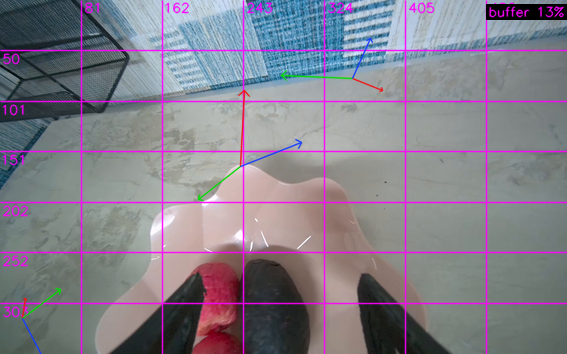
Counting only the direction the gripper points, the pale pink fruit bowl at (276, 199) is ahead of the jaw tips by 11.9 cm.
